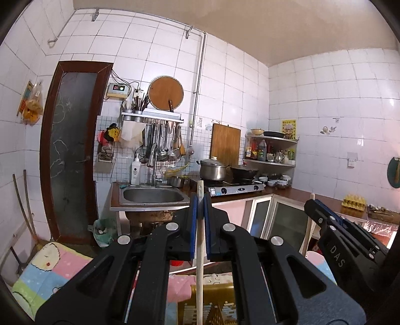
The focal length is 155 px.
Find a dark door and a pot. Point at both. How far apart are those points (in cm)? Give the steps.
Dark door: at (70, 155), depth ≈ 104.5 cm
Pot: at (214, 171), depth ≈ 131.4 cm
Difference in the image plane ≈ 131.3 cm
Depth difference = 131.4 - 104.5 = 26.9 cm
Straight-line distance = √(difference in the image plane² + depth difference²) = √(131.3² + 26.9²) = 134.0 cm
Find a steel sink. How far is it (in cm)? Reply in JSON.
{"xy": [152, 196], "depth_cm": 109.9}
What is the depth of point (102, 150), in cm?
104.9
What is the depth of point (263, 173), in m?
2.164
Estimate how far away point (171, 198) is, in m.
1.117
